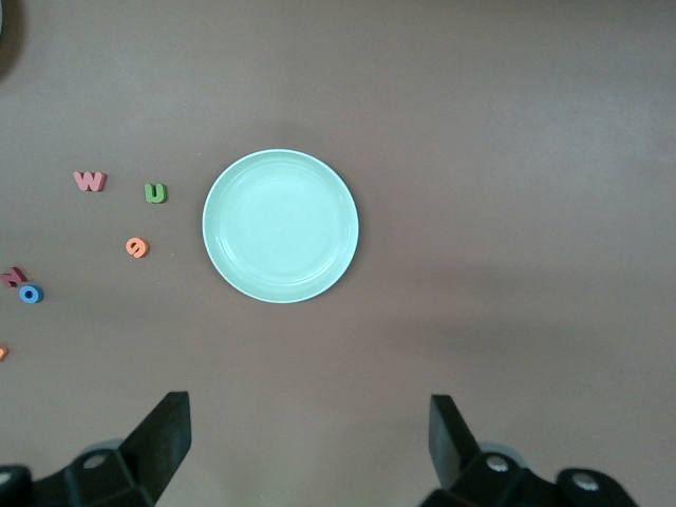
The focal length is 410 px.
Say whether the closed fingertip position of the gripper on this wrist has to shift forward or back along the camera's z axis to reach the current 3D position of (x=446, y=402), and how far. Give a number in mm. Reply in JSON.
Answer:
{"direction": "back", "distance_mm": 28}

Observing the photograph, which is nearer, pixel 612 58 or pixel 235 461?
pixel 612 58

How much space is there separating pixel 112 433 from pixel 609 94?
841mm

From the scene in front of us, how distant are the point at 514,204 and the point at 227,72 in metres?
0.409

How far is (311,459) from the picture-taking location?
2.042 ft

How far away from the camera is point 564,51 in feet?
1.667

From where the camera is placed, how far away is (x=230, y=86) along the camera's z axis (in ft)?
1.669

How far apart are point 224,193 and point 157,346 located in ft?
0.805

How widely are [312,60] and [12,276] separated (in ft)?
1.619

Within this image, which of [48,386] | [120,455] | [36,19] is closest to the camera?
[120,455]

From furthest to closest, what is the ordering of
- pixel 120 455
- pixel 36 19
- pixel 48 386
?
pixel 48 386
pixel 36 19
pixel 120 455

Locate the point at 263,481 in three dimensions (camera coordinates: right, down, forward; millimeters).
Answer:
(-120, 351, 630)

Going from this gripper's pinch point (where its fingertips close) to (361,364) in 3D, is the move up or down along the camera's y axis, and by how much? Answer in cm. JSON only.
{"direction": "down", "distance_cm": 9.9}

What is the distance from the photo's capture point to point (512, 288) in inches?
22.47

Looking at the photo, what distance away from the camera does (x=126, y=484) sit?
0.101 meters

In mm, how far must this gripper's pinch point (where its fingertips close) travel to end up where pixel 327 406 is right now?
470

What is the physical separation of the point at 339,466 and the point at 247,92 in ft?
1.818

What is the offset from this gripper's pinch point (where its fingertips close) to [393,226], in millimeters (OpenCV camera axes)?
(82, -98, 386)

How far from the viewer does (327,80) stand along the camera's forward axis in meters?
0.510

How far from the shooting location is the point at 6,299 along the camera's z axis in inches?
22.12

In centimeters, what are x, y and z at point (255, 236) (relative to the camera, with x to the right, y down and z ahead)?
(-11.4, -2.5, 54.3)

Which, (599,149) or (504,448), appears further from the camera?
(504,448)

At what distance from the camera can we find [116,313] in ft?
1.867

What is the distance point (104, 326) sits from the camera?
57.3cm

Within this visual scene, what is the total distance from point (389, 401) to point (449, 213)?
288 mm

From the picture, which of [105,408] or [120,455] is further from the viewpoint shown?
[105,408]

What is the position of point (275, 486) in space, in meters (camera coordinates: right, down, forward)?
(-0.102, 0.360, 0.632)
